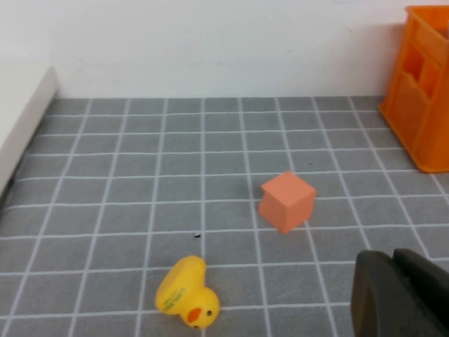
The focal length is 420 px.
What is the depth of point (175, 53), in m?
0.555
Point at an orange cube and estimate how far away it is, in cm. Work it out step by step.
Pixel: (286, 201)
Opposite edges: (265, 182), (307, 219)
Apparent size = sqrt((307 - 265)^2 + (219 - 182)^2) = 56 px
Physical size: about 5.6 cm
Depth = focal length * physical size / apparent size = 420 * 5.6 / 56 = 42.0 cm
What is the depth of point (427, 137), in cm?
45.4
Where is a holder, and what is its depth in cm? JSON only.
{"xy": [425, 91], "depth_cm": 45.8}
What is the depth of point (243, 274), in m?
0.371
